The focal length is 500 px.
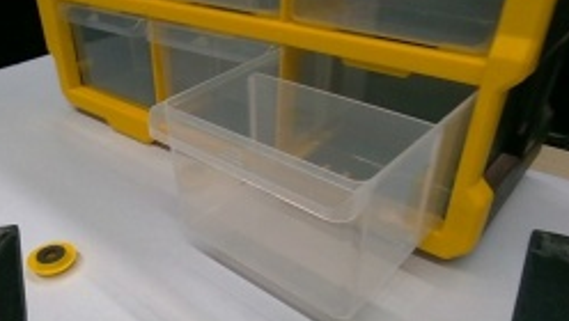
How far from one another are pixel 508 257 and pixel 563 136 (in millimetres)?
1369

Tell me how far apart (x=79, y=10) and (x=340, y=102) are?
0.269 m

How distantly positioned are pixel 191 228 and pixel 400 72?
0.144m

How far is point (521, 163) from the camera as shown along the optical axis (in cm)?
33.1

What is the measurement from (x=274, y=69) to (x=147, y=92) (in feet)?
0.483

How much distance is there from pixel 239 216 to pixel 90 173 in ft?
0.611

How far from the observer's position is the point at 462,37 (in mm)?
258

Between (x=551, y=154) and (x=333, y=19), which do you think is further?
(x=551, y=154)

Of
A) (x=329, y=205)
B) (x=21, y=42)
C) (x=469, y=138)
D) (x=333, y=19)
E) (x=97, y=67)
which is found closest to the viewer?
(x=329, y=205)

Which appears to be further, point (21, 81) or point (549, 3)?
point (21, 81)

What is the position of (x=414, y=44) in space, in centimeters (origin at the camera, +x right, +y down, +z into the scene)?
(6.5, -5.9, 27.3)

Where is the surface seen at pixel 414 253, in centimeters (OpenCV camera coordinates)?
(7.7, 5.7, 31.0)

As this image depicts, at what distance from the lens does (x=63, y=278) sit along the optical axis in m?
0.276

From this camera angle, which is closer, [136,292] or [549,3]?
[549,3]

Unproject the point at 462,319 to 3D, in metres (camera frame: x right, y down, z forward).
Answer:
(0.090, 0.082, 0.263)

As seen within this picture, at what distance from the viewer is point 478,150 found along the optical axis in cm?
26.5

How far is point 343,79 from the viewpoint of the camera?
0.312 meters

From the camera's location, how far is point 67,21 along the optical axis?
0.442 m

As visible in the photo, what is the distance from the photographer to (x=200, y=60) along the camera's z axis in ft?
1.211

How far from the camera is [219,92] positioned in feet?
0.916

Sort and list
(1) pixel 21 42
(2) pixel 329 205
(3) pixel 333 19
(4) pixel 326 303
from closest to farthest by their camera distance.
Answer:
(2) pixel 329 205
(4) pixel 326 303
(3) pixel 333 19
(1) pixel 21 42

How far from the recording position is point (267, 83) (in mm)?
290

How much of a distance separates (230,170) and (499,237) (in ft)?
0.638
